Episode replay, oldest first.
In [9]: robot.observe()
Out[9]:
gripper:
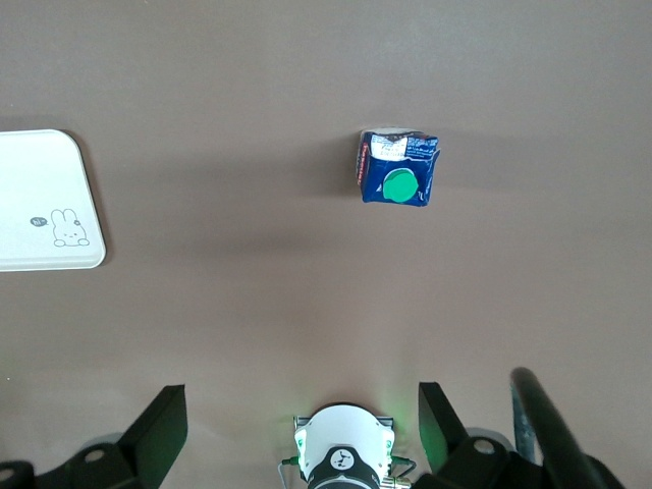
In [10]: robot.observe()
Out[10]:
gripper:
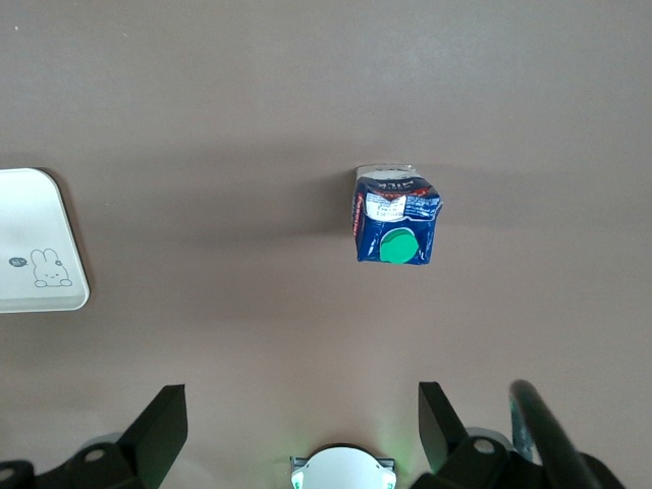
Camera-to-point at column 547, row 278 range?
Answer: about 563 mm
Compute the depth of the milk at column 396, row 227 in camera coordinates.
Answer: about 340 mm
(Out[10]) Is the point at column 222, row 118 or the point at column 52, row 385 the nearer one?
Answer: the point at column 222, row 118
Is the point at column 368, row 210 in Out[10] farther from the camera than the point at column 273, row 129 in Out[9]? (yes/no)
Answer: no
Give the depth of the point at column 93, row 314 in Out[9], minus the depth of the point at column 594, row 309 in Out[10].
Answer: 111 mm
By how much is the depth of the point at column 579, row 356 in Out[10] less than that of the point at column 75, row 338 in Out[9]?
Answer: 102 mm
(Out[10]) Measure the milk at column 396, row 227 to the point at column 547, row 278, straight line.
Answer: about 345 mm
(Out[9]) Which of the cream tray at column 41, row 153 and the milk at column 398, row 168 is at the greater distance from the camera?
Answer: the cream tray
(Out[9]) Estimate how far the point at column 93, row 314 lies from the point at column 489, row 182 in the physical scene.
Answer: about 691 mm
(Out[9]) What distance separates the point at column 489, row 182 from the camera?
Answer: about 574 mm
